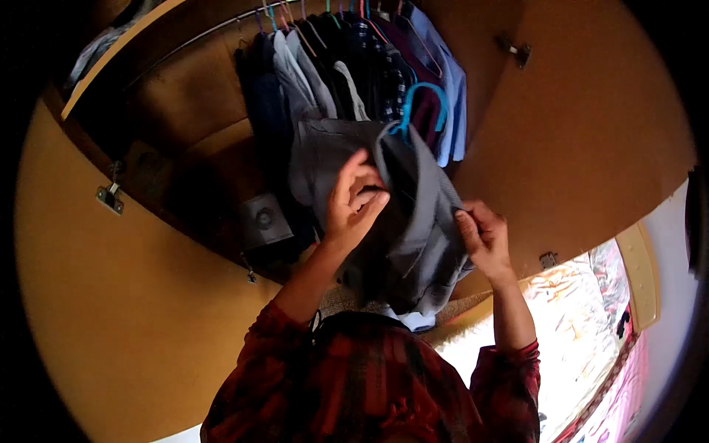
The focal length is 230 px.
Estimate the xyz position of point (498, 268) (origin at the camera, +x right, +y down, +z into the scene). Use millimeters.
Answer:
(180, 58, 251)

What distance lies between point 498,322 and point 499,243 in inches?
5.93

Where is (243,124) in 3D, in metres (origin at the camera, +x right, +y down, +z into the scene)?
(-0.467, -0.401, 0.755)

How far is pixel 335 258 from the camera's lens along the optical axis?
31.5cm

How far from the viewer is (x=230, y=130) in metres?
0.774

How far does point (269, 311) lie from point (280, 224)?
2.855 feet

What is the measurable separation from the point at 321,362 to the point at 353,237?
0.568 feet

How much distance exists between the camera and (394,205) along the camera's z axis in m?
0.342

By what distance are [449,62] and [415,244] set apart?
431mm

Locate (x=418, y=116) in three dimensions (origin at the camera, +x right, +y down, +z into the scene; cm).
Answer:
(13.9, -25.6, 47.9)

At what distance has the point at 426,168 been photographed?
23.8 centimetres

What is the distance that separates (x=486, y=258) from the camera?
24.8 centimetres

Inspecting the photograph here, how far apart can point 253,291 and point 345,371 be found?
20.50 inches

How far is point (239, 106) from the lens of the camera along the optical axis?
68.6 cm

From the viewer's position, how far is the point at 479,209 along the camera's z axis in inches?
9.77

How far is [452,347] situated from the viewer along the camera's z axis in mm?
775

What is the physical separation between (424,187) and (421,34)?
1.451 feet

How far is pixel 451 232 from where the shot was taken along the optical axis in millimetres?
288
